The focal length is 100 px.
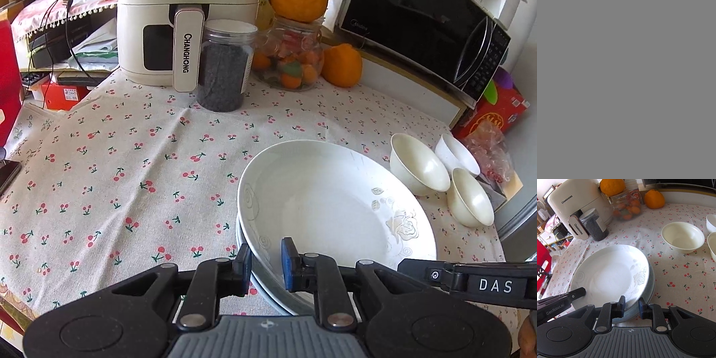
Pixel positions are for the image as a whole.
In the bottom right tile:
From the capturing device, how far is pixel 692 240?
23.8 cm

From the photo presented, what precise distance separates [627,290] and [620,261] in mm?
61

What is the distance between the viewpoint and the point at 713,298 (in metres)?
0.149

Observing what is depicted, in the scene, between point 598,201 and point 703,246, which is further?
point 598,201

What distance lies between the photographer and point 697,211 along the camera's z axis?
32.4 centimetres

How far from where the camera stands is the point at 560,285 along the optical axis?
1.044 feet

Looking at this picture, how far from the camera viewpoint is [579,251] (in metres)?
0.392

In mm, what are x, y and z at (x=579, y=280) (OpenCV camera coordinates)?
(-95, 22, 193)

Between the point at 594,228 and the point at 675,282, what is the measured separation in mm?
309

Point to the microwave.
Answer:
(686, 183)

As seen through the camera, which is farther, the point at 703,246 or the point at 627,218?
the point at 627,218

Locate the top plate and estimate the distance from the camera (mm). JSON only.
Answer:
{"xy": [609, 274], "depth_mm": 196}

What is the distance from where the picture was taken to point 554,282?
1.131 ft

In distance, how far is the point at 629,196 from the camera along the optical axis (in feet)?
1.114

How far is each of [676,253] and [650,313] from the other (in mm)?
203

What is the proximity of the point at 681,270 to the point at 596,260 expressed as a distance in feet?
0.618

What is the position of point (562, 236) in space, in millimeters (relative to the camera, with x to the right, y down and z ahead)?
(-666, -339, 886)

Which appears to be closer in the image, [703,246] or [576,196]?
[703,246]

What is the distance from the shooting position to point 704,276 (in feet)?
0.597
